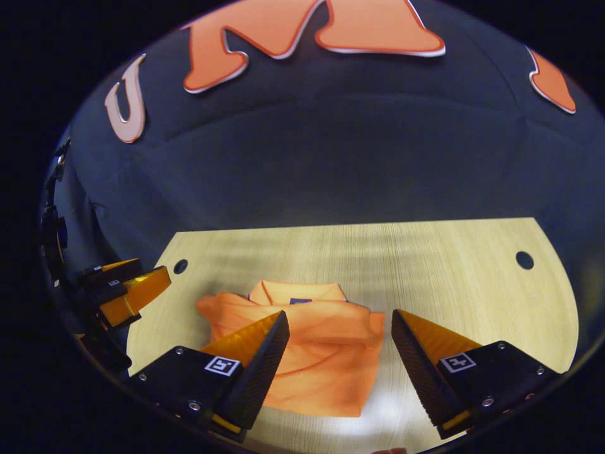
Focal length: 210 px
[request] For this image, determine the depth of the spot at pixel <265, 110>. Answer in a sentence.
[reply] The camera's distance to the spot at pixel <265, 110> comes out to 25 centimetres.
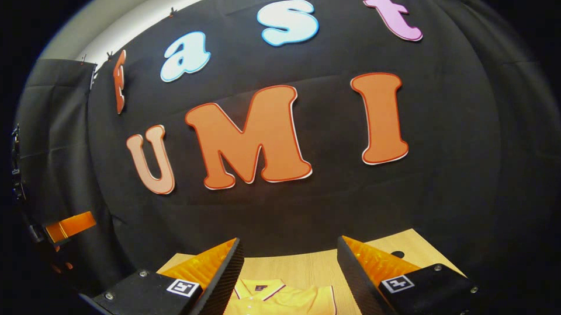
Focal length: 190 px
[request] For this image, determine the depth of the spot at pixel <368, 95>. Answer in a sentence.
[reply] The camera's distance to the spot at pixel <368, 95> comes out to 46 centimetres.
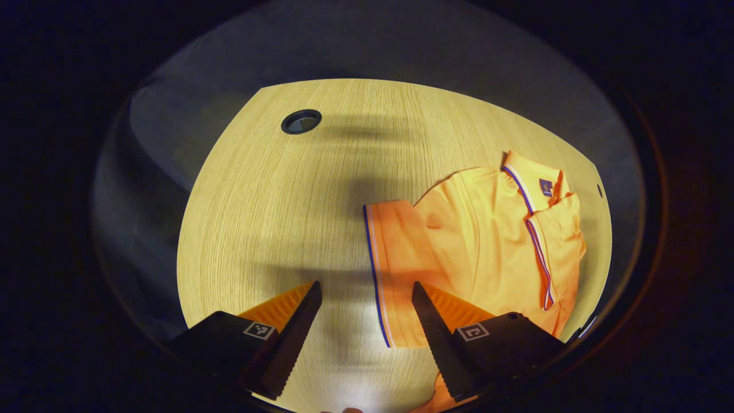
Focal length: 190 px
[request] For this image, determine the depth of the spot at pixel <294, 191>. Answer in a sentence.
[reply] The camera's distance to the spot at pixel <294, 191> comes out to 18 centimetres.
